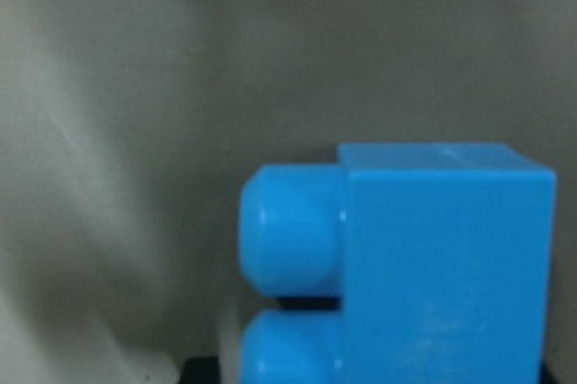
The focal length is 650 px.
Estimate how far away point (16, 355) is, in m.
0.154
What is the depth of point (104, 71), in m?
0.143
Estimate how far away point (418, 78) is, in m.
0.149
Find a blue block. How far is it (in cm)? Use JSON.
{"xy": [413, 383], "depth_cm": 12.4}
